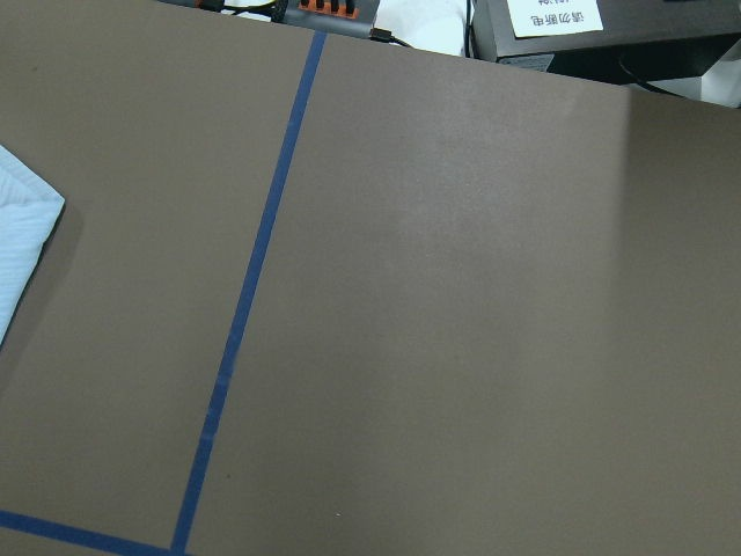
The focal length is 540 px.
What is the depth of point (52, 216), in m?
0.39
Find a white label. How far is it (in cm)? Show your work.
Pixel: (536, 17)
Edges: (512, 18), (600, 18)
Apparent size = 600 - 512 = 88 px
Actual size ≈ 7.9 cm
Depth = focal length * actual size / apparent size = 540 * 7.9 / 88 = 48.5 cm
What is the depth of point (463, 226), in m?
0.40
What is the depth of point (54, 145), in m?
0.41
